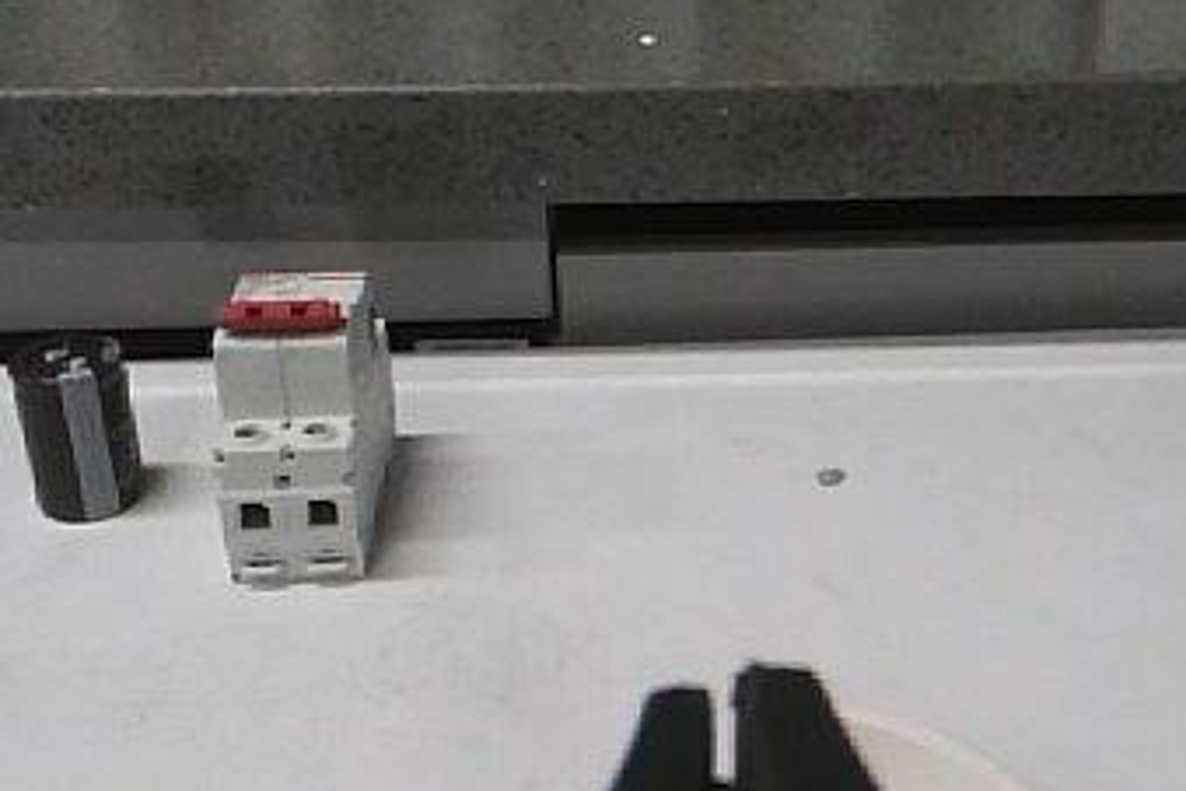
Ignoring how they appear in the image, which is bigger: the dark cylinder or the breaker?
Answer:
The breaker
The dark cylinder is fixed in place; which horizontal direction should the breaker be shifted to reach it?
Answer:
Left
